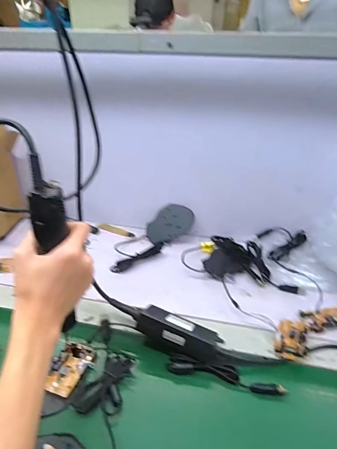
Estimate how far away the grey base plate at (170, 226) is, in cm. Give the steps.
Edges: (146, 225), (193, 224)
Real size ≈ 10.3 cm
Size in pixels = √((193 − 146)² + (225 − 224)²) = 47 px
Focal length ≈ 340 px
Distance = focal length × real size ÷ size in pixels = 340 × 10.3 ÷ 47 = 74.5 cm
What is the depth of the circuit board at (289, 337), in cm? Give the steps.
Edges: (290, 320), (290, 360)
Real size ≈ 6.2 cm
Size in pixels = 360 − 320 = 40 px
Distance = focal length × real size ÷ size in pixels = 340 × 6.2 ÷ 40 = 52.7 cm
